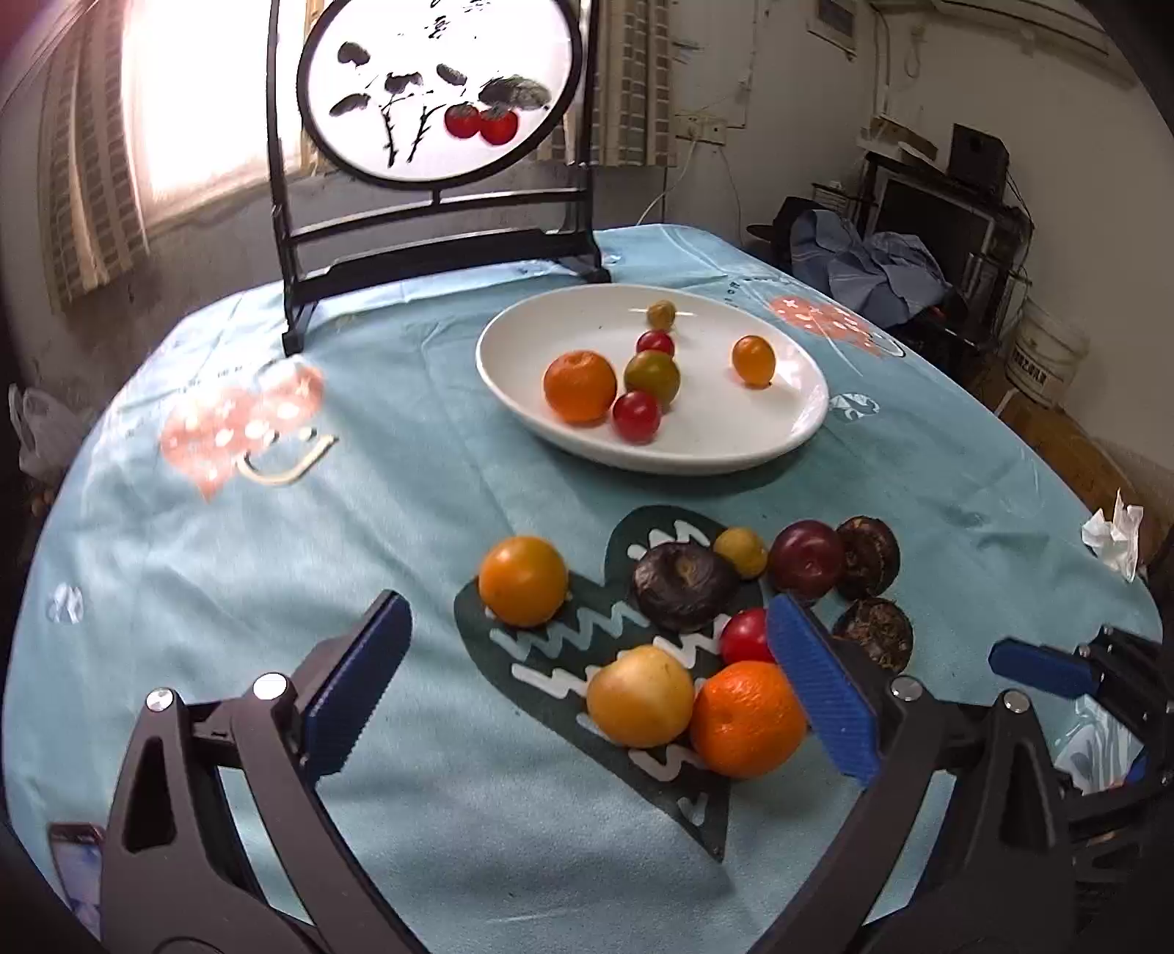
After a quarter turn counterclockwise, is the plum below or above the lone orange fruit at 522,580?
above
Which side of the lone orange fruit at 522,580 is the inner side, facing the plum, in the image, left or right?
right
